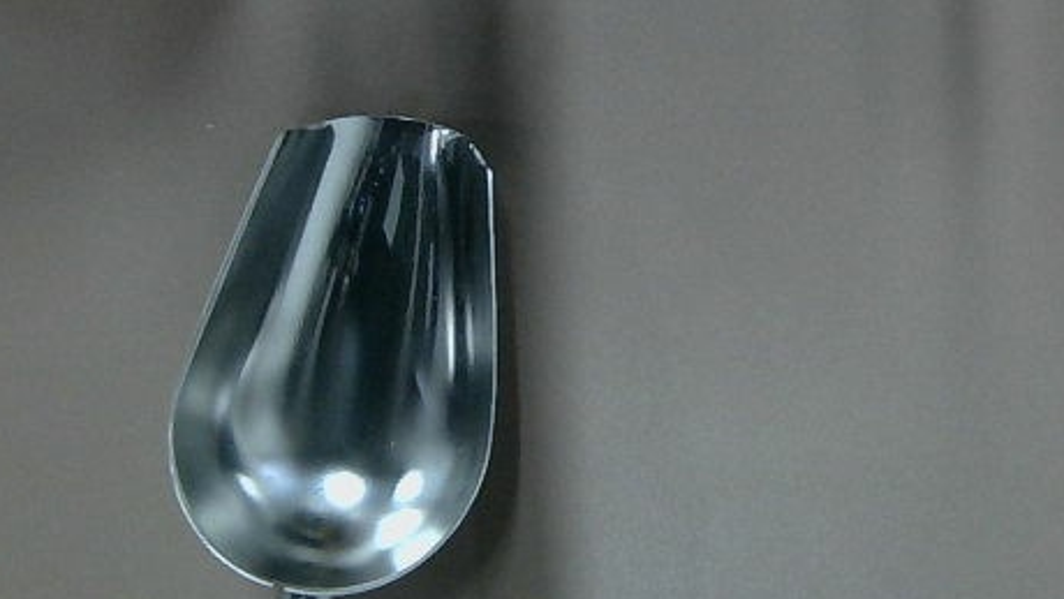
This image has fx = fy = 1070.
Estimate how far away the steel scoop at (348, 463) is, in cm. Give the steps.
Actual span ≈ 9.7 cm
Edge pixels: (170, 463), (496, 463)
Span in the image = 496 - 170 = 326 px
Distance = focal length × actual span / span in the image = 1070 × 9.7 / 326 = 31.8 cm
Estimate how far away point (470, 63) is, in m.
0.352
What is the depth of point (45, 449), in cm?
36.4
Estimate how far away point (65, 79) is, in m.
0.358
